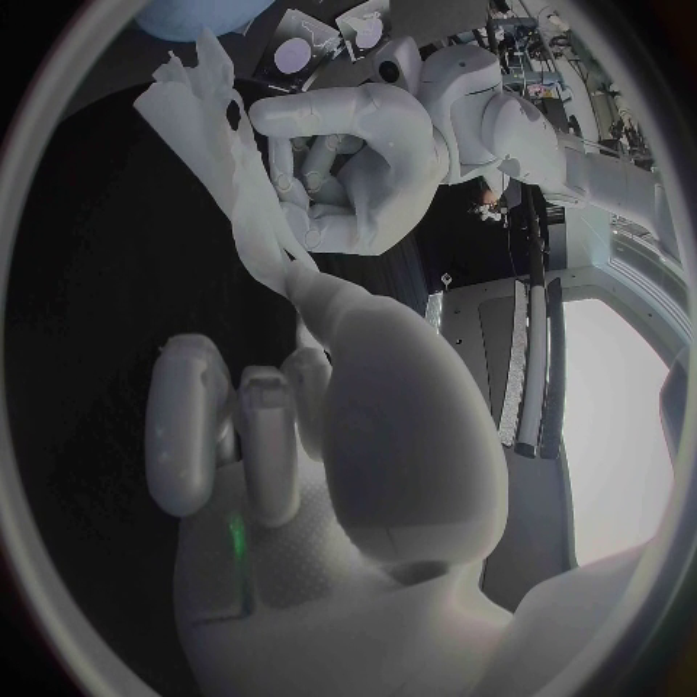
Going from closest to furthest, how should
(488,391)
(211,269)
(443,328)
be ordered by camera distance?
1. (211,269)
2. (488,391)
3. (443,328)

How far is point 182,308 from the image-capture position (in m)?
0.41

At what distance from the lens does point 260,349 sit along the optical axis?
0.59 m

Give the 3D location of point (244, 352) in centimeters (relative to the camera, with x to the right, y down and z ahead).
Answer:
(-29.4, 1.1, 54.5)

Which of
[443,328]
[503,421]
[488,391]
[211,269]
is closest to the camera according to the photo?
[503,421]

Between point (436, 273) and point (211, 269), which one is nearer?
point (211, 269)

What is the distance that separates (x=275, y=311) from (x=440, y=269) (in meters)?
2.34

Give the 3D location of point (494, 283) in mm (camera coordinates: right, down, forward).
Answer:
(1871, -630, 1957)

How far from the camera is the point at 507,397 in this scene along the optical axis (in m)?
0.32

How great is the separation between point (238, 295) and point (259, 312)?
81mm

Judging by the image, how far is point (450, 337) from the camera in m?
1.76

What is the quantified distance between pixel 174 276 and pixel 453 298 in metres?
2.52

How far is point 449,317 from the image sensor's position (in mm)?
1948

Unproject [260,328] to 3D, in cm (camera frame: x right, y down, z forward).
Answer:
(-26.4, -4.8, 59.6)

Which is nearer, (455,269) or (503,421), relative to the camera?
(503,421)

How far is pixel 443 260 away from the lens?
2229 millimetres

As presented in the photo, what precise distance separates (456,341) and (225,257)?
1854mm

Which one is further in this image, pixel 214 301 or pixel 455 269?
pixel 455 269

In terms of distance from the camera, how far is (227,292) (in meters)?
0.51

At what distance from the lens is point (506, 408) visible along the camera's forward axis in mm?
317

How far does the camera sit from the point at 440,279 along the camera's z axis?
235.4 cm

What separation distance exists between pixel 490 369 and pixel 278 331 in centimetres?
156.0

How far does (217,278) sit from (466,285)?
8.721 ft
